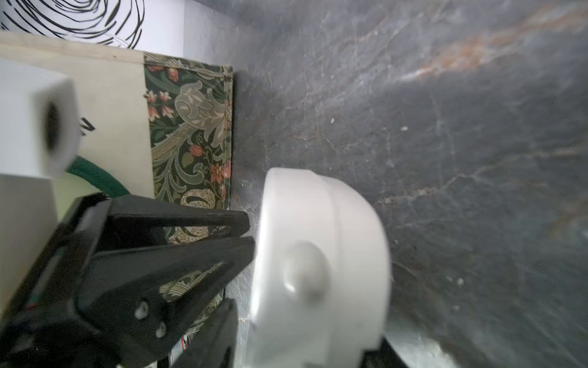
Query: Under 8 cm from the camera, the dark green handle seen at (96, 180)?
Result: no
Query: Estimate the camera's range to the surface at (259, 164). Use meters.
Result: 0.22
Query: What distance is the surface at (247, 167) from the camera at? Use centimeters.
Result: 24
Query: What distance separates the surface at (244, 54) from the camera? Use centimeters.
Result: 25
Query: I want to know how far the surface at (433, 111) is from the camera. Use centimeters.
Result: 9
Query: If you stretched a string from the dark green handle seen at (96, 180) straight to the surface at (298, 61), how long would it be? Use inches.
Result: 7
